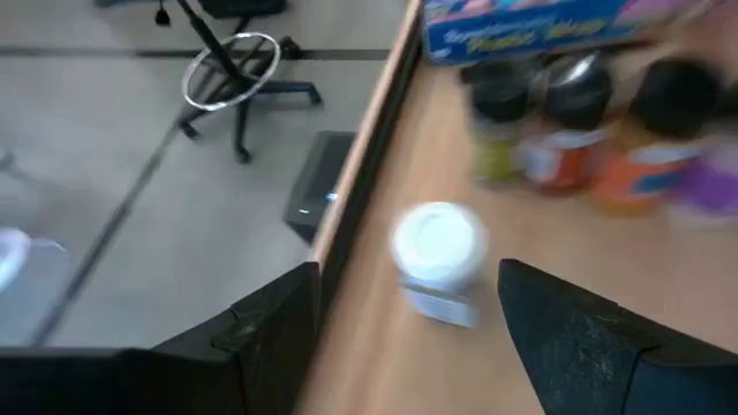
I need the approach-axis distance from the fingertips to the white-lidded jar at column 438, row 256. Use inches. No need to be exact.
Approximately 3 inches.
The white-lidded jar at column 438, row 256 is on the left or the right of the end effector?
Pretty sure it's right.
